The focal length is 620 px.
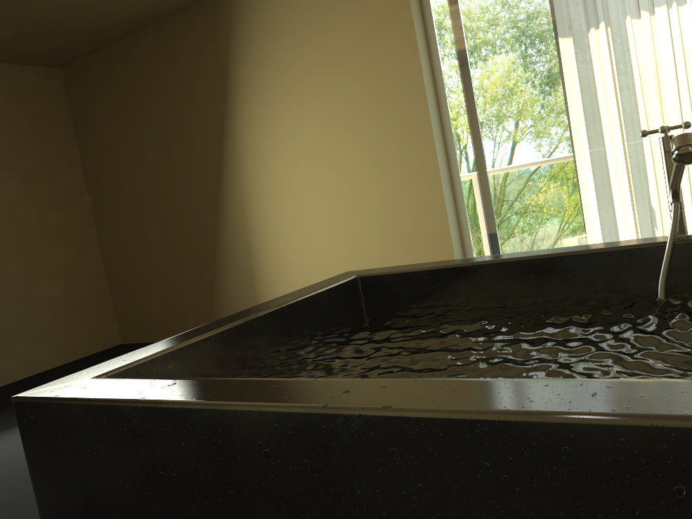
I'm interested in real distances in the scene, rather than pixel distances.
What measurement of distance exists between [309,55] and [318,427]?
398cm

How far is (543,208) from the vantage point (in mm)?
3842

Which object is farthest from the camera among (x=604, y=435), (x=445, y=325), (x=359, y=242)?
(x=359, y=242)

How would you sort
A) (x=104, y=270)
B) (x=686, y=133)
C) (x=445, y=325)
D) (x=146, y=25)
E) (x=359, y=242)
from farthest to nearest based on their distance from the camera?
(x=104, y=270) → (x=146, y=25) → (x=359, y=242) → (x=445, y=325) → (x=686, y=133)

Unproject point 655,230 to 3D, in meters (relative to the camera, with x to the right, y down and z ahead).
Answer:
(1.67, -0.16, 3.35)

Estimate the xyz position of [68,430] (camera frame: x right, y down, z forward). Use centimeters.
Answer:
(-43, 27, 97)

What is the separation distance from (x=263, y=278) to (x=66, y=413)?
13.0 feet

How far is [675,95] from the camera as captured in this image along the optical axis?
10.5 ft

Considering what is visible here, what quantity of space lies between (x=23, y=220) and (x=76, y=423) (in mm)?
5027

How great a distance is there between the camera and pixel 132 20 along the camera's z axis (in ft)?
16.0

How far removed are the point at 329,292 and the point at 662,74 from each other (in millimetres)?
2477

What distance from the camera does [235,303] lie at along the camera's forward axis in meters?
5.14

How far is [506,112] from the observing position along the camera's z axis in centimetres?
386

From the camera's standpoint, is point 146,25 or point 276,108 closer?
point 276,108

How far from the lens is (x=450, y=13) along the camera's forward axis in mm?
3927

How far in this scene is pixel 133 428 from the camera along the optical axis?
88cm

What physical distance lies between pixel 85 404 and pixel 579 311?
0.98m

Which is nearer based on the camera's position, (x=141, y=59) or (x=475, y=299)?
(x=475, y=299)

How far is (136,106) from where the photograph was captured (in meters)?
5.34

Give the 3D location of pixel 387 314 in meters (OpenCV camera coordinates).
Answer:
(0.11, 0.15, 1.73)

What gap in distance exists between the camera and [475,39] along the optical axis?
12.7 feet

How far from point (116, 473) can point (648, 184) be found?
10.4ft

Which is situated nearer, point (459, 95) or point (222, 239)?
point (459, 95)
